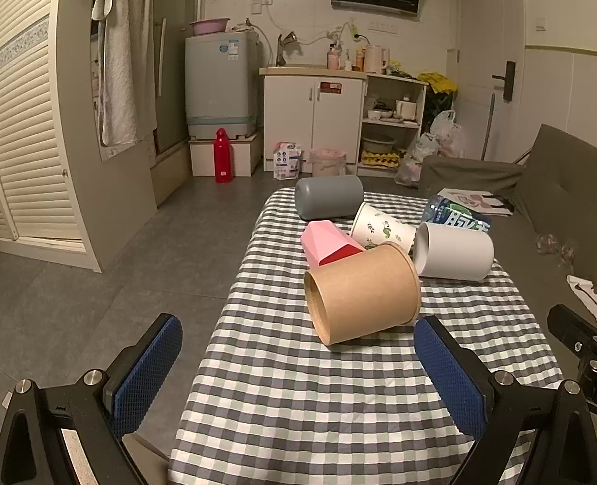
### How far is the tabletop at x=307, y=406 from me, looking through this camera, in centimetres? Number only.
20.5

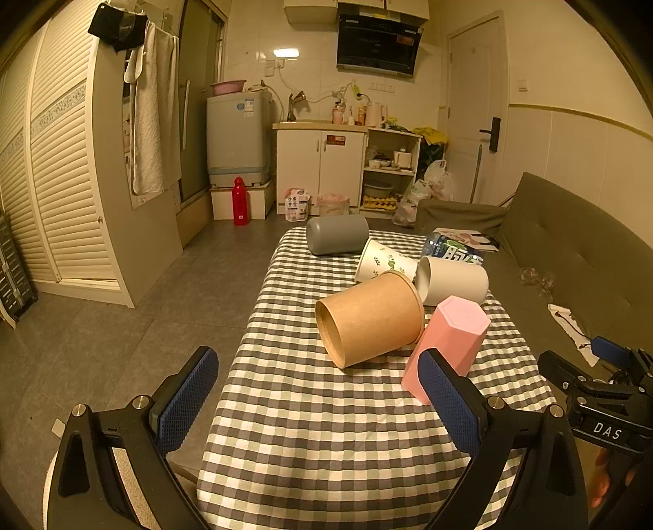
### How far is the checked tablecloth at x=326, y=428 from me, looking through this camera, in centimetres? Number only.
19.0

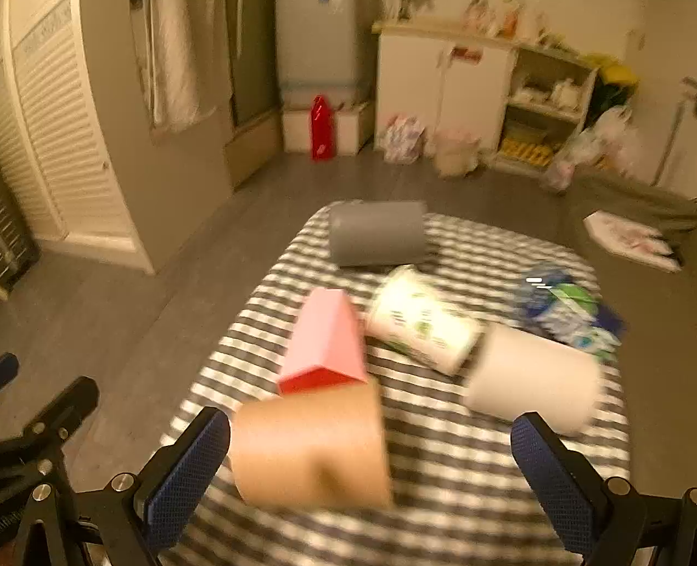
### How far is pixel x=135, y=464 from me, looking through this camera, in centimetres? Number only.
64.6

